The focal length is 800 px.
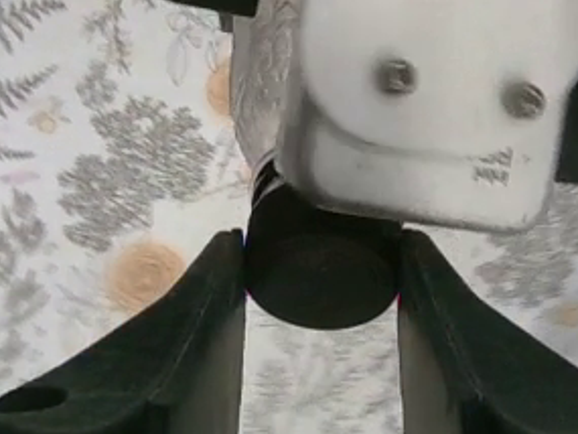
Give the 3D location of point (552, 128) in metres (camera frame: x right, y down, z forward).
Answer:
(0.040, -0.013, 0.117)

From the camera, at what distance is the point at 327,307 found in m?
0.135

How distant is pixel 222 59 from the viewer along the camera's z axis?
37.2 centimetres

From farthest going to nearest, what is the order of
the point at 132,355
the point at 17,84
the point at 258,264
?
the point at 17,84 → the point at 258,264 → the point at 132,355

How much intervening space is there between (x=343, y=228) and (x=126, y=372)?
5.7 centimetres

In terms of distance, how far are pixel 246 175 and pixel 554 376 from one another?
31.5 cm

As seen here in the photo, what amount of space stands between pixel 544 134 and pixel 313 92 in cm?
3.6

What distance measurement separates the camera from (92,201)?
0.390 meters

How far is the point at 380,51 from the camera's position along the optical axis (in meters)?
0.110

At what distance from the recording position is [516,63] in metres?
0.112

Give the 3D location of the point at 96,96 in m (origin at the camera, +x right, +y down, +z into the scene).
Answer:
(-0.090, -0.057, 0.374)

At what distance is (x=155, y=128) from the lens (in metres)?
0.381

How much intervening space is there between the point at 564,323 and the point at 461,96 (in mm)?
344

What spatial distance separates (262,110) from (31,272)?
10.38 inches

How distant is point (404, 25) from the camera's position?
10.9 cm

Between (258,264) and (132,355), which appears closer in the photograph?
(132,355)

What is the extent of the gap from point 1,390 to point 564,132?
36.7cm

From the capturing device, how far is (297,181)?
0.391 feet

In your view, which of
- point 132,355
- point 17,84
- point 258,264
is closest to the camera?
point 132,355

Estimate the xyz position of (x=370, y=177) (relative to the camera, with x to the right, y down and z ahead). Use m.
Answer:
(0.012, -0.006, 0.118)

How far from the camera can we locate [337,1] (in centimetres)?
10.8

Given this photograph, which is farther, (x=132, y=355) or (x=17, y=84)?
(x=17, y=84)
